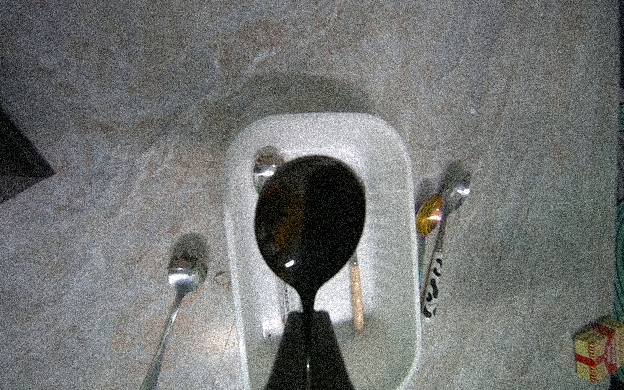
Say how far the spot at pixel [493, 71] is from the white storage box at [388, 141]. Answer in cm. 23.6 cm.
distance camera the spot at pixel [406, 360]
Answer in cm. 21.1 cm.
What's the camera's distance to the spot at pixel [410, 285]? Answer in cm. 20.8 cm.
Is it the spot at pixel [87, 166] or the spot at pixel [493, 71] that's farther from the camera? The spot at pixel [493, 71].
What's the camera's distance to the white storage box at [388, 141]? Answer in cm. 20.4 cm.
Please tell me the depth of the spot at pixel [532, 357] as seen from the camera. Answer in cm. 32.0 cm.
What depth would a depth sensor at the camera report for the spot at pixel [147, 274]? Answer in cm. 20.9 cm.
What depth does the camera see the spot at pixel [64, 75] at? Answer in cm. 19.0 cm.
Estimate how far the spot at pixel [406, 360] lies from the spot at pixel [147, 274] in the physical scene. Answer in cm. 26.1 cm.
